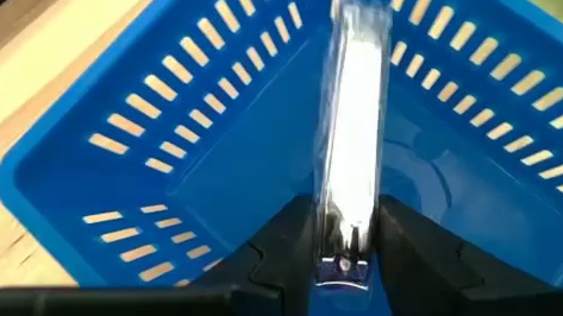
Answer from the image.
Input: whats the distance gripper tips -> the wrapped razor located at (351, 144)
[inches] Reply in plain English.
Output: Straight-line range from the fingertips to the wrapped razor located at (351, 144): 0.9 inches.
